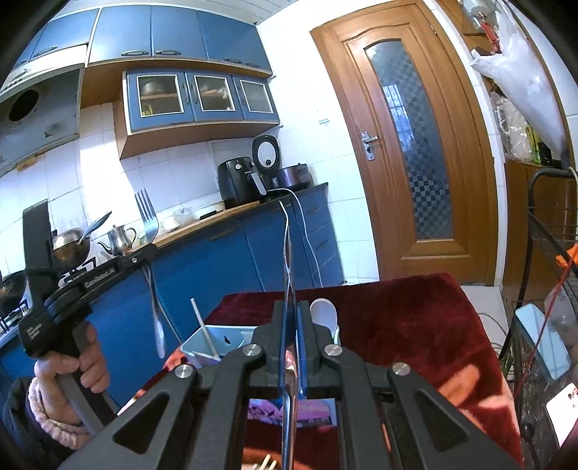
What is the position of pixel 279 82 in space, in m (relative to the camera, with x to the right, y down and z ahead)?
(-0.077, -1.266, 1.310)

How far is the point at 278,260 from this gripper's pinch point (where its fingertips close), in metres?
1.00

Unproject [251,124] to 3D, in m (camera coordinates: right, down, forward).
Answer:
(-0.250, -0.839, 1.287)

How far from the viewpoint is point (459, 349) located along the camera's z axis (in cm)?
21.5

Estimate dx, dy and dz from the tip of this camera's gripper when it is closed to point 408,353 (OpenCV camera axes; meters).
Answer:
(0.165, 0.107, 0.125)

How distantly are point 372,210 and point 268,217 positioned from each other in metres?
0.69

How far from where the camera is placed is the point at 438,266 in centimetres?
118.8

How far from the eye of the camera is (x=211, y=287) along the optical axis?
0.83 metres

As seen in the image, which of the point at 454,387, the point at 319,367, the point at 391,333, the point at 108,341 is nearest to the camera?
the point at 319,367

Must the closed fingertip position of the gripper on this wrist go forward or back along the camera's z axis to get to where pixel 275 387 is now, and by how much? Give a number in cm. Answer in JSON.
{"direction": "back", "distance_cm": 6.4}

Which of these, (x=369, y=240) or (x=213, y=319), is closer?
(x=213, y=319)

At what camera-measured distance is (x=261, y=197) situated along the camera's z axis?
1.22 meters

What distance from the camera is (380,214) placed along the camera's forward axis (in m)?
1.31

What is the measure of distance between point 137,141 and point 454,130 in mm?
1673

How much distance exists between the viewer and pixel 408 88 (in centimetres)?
87.2

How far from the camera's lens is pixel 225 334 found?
0.28 m

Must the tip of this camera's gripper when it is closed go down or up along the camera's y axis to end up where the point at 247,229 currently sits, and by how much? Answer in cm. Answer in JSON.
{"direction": "up", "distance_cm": 13.4}

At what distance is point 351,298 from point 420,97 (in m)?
1.21

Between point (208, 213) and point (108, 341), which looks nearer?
point (108, 341)

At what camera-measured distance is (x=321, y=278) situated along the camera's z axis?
1438 millimetres

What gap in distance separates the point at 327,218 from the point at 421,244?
2.191 feet

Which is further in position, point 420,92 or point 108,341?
point 420,92

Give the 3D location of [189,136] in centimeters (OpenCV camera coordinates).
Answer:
(-59.4, -67.8, 109.0)

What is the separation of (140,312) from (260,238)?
0.63 m

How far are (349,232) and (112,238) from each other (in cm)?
147.2

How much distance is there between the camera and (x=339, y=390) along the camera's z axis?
0.06m

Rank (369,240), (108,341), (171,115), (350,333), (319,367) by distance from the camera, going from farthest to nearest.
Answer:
(369,240)
(171,115)
(108,341)
(350,333)
(319,367)
